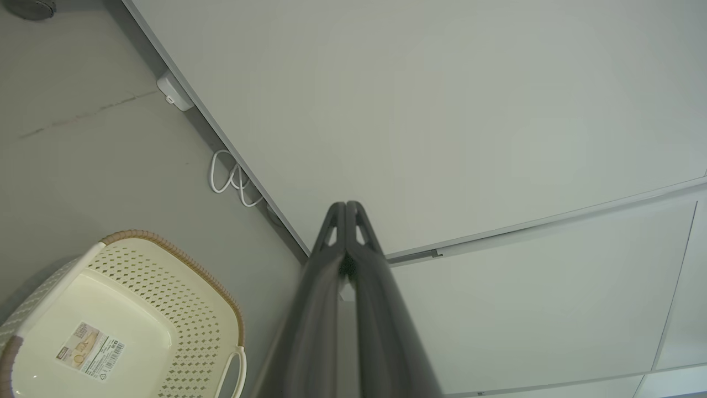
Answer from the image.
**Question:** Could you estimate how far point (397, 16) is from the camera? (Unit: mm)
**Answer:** 536

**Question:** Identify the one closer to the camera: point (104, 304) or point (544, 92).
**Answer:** point (104, 304)

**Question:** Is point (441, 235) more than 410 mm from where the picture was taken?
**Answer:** yes

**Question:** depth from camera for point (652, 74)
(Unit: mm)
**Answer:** 556

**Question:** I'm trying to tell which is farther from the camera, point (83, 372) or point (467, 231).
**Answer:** point (467, 231)

